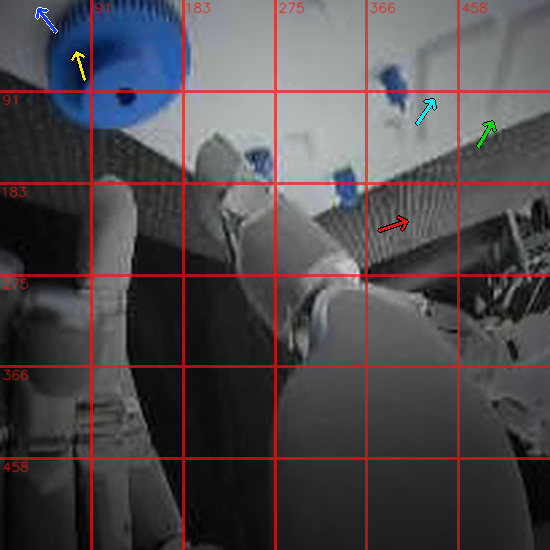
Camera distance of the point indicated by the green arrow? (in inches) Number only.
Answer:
12.2
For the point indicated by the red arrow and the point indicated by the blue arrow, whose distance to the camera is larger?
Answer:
point indicated by the red arrow
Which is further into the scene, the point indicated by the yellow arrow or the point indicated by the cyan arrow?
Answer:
point indicated by the cyan arrow
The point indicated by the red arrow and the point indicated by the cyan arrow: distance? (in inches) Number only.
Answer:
13.0
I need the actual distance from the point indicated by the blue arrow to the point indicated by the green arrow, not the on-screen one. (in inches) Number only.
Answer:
13.9
